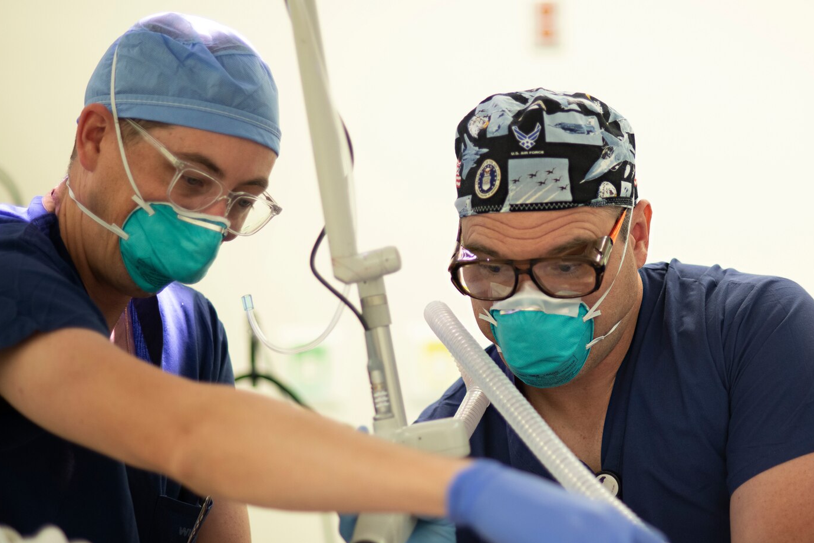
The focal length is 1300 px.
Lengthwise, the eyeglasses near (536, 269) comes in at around 0.15 m.
